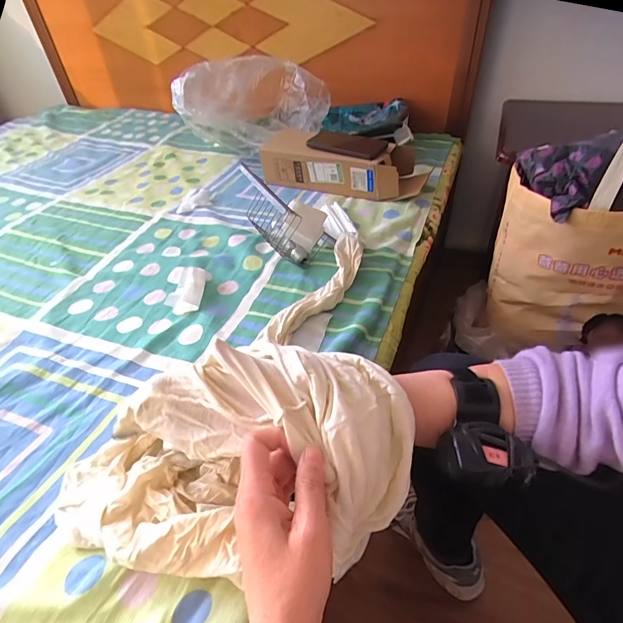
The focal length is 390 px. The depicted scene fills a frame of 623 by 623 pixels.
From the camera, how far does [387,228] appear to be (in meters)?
0.732

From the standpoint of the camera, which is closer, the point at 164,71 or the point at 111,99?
the point at 164,71

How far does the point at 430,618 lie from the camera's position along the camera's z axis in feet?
2.208

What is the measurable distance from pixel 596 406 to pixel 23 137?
5.494ft

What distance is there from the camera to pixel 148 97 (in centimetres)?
138.7

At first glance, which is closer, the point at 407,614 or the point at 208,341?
the point at 208,341

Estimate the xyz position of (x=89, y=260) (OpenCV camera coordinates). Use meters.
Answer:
(-0.416, -0.096, 0.730)

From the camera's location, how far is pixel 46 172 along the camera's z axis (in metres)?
1.075

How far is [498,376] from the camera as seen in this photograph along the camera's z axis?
0.345 m

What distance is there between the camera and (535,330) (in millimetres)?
719

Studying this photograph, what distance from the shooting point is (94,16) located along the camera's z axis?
4.213 ft

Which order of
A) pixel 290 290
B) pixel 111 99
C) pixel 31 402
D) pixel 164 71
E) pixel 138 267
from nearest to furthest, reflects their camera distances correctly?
pixel 31 402 < pixel 290 290 < pixel 138 267 < pixel 164 71 < pixel 111 99

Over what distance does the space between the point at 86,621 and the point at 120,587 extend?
0.030 m

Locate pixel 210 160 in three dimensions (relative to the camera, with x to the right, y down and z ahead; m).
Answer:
(-0.272, -0.408, 1.050)

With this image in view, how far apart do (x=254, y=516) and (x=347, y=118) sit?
41.82 inches

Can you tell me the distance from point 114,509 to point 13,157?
1.286 meters

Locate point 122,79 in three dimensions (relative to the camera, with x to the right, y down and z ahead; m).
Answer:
(-0.661, -0.808, 1.359)

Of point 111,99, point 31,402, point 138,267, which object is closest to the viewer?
point 31,402

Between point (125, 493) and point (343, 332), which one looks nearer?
point (125, 493)

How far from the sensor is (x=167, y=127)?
1268 millimetres

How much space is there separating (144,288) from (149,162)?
1.957 ft

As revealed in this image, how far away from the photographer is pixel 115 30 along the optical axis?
1229mm

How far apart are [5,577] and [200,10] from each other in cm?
133.1
